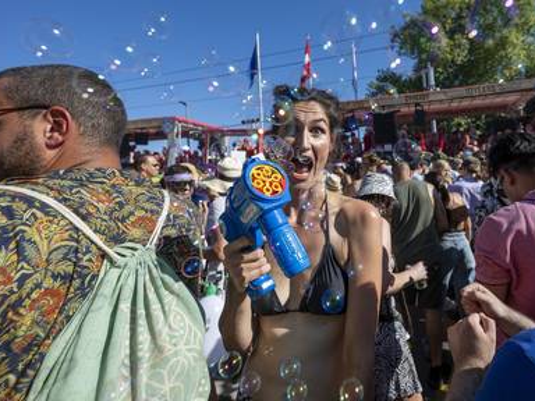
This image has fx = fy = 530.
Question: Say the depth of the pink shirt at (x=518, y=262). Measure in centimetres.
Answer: 142.5

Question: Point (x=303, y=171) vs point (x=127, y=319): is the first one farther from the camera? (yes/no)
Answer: Yes.

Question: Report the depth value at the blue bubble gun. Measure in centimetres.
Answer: 98.2

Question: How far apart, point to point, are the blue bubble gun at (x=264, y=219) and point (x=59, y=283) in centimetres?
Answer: 35.9

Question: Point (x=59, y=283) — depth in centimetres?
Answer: 88.0

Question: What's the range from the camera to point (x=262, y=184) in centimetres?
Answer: 97.9

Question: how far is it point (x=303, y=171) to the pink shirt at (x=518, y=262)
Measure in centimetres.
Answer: 63.3

